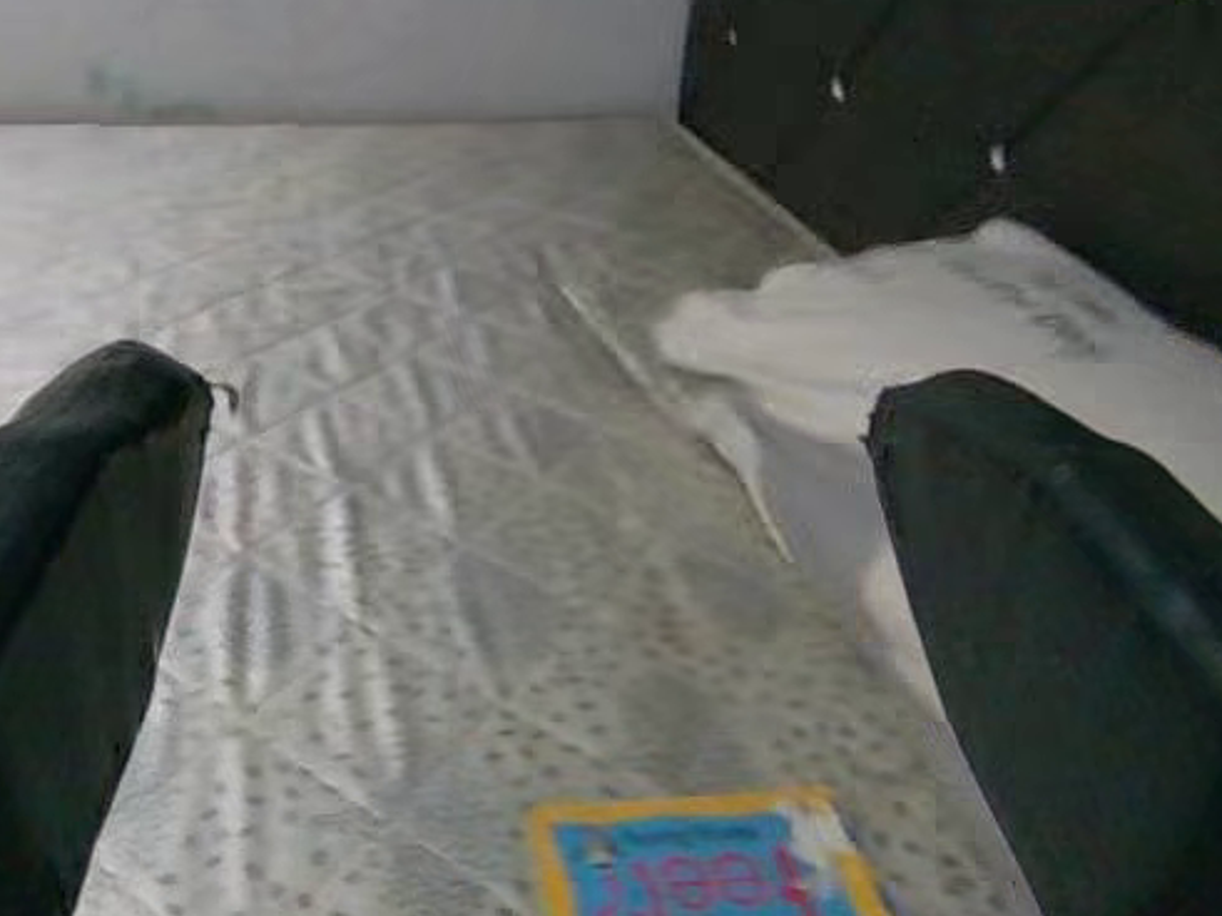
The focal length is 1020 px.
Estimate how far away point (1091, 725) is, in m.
0.071
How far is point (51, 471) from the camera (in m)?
0.070
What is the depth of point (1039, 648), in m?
0.077
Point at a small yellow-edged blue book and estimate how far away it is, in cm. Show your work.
Location: (720, 877)
Edges: (533, 873), (872, 873)
Apparent size = 872 - 533 = 339 px
Real size: about 16.3 cm
Depth = focal length * real size / apparent size = 1020 * 16.3 / 339 = 49.0 cm
